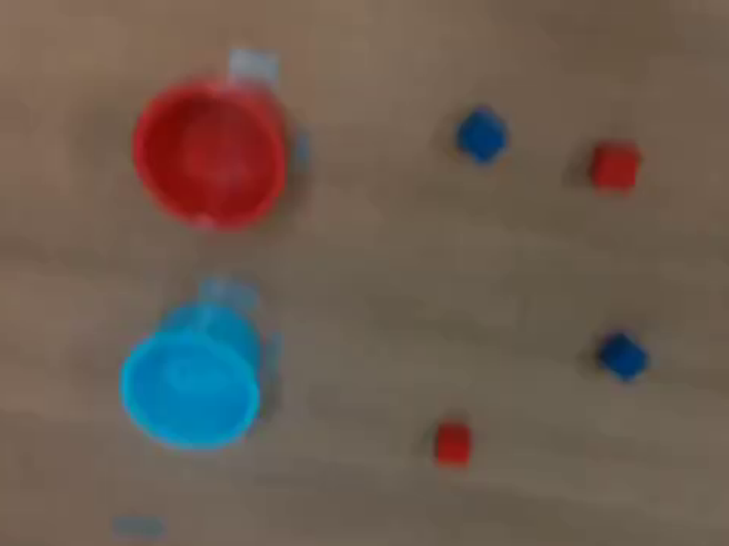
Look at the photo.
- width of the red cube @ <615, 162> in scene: 3.1 centimetres
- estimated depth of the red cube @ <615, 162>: 63.3 centimetres
